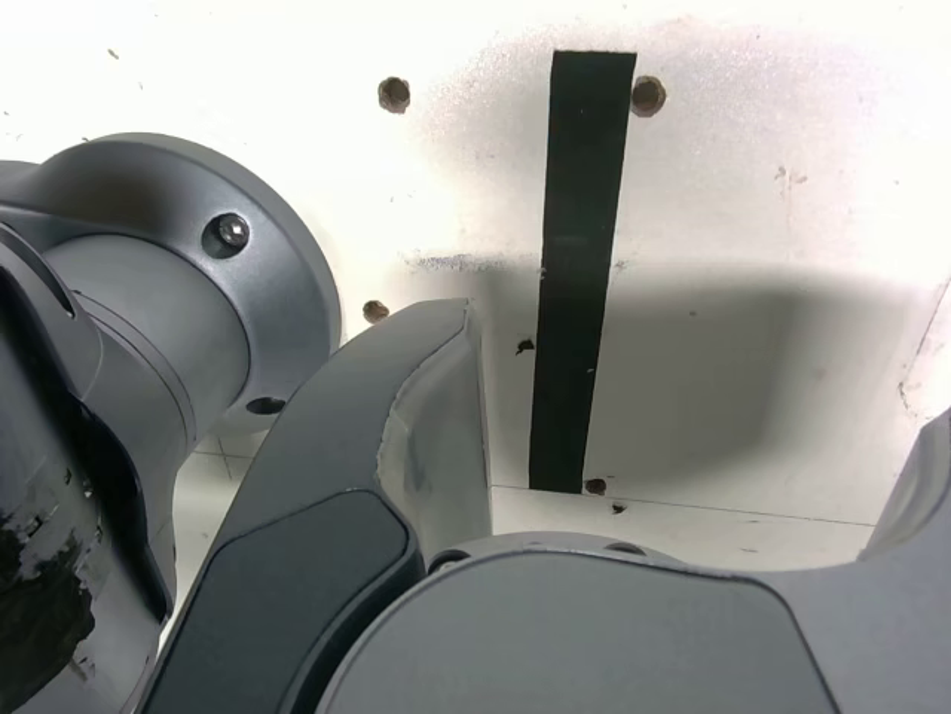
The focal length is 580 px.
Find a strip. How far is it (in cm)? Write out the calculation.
Pixel: (581, 268)
Endpoints: (541, 266), (608, 274)
Size in pixels = sqrt((608 - 541)^2 + (274 - 266)^2) = 67 px
Real size ≈ 2.0 cm
Depth = focal length * real size / size in pixels = 580 * 2.0 / 67 = 17.3 cm
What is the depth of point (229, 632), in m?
0.061
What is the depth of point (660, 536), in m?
0.229
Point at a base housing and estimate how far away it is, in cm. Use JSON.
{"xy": [162, 313], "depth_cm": 14.7}
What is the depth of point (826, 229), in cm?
15.5
